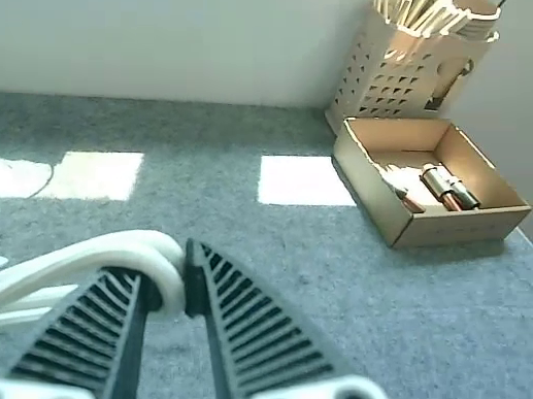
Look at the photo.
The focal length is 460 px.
the cardboard box distance to camera:
54.7 cm
width (the cardboard box):
17.5 cm
